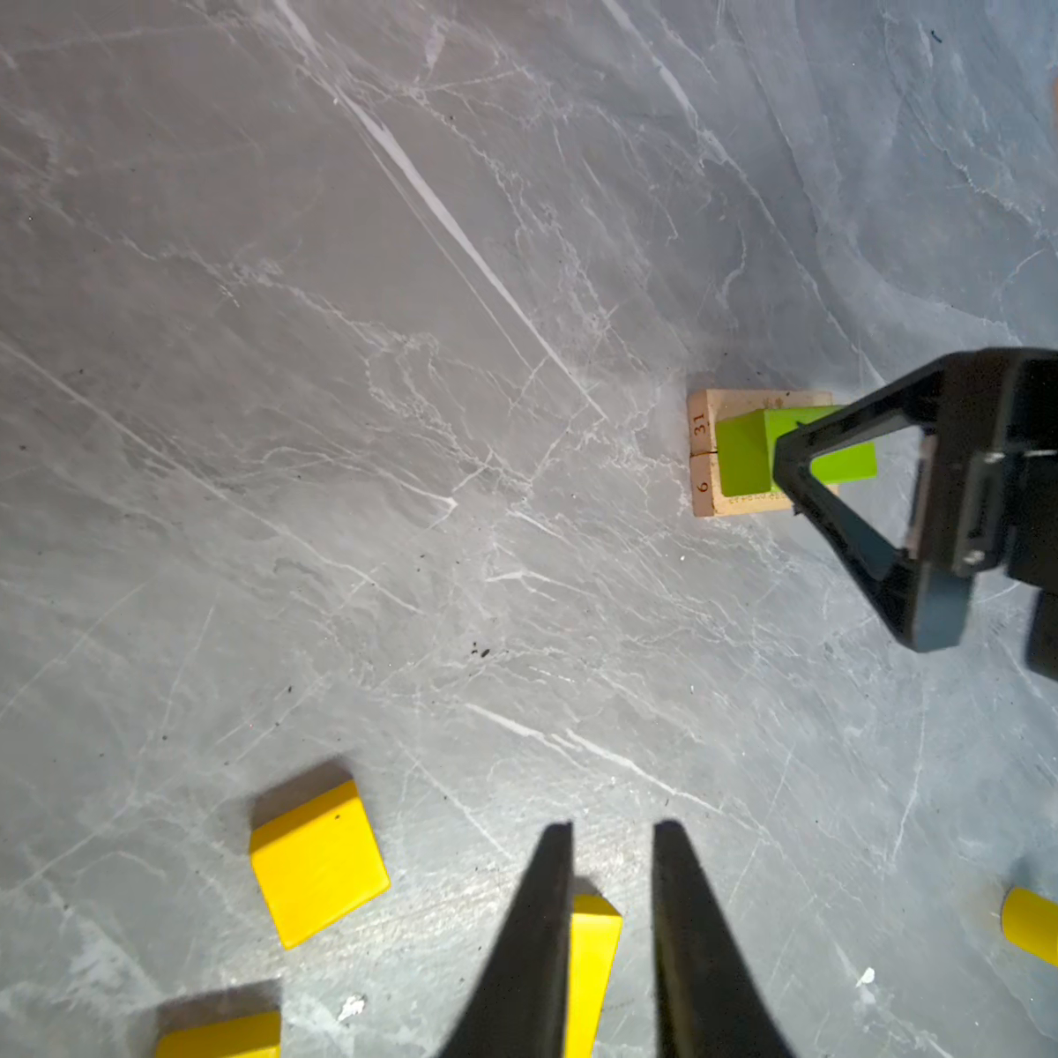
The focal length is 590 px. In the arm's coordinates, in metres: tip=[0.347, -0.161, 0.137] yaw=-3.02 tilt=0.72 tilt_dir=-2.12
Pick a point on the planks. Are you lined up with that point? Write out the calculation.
Planks: at (700, 449)
Going straight down, the gripper lands at: (432, 704)
Error right in the picture ≈ 0.108 m
Error up in the picture ≈ 0.092 m
Picture right, in the arm's axes = (cos(yaw), sin(yaw)) = (cos(-3.02), sin(-3.02)) = (-0.993, -0.121)
Picture up, in the arm's axes = (-sin(yaw), cos(yaw)) = (0.121, -0.993)
Move = error right · picture right + error up · picture up = 0.108 · (-0.993, -0.121) + 0.092 · (0.121, -0.993) = (-0.096, -0.104) m
Goal = tip + move = (0.347, -0.161) + (-0.096, -0.104) = (0.251, -0.265) m
Distance to move = √((-0.096)² + (-0.104)²) = 0.142 m
Lined up (within 0.02 m)? 0.142 ≥ 0.02, so no
